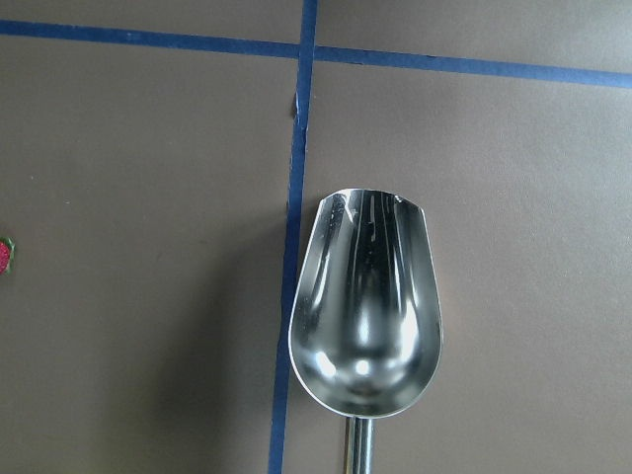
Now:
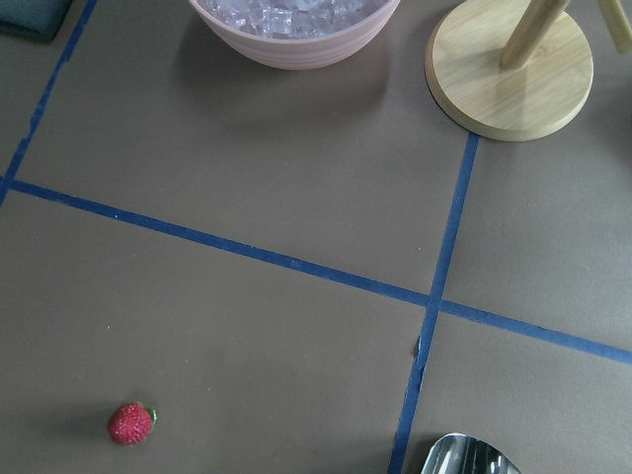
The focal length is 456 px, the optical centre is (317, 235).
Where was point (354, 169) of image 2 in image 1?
out of view
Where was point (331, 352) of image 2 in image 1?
[198, 132]
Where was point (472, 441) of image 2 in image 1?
[366, 194]
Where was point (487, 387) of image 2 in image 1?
[378, 134]
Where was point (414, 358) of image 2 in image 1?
[293, 120]
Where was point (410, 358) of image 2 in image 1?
[289, 121]
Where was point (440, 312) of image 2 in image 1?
[315, 61]
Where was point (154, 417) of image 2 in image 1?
[11, 245]
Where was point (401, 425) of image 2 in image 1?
[291, 193]
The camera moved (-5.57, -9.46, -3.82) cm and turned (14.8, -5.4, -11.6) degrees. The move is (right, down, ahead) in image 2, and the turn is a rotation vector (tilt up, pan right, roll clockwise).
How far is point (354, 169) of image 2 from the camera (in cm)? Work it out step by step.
In image 1: out of view, so can't triangulate
Depth by eye ≈ 40.6 cm
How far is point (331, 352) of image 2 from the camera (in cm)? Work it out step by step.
In image 1: (198, 132)
Lens distortion: small
With the camera's turn undone = (198, 132) rotated by (-14.8, 5.4, 11.6) degrees = (256, 235)
Parallax in y = 235 - 352 = -117 px
Pixels from centre = 235 - 235 = 0 px
Depth = (focal length · move down - pixels from centre · move ahead) / parallax = (456 · (-9.46) - 0 · (-3.82)) / (-117) = (-4313.76 - 0) / (-117) = -4313.76 / (-117) = 36.9 cm
